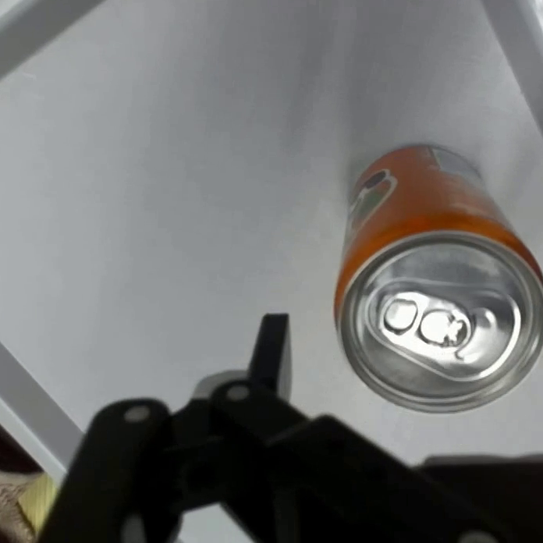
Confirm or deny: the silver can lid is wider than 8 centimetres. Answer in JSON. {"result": false}
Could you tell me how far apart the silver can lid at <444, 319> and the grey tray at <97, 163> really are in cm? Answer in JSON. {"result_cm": 17.1}
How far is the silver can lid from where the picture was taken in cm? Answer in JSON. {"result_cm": 14.6}
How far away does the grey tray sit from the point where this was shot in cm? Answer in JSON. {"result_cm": 24.2}
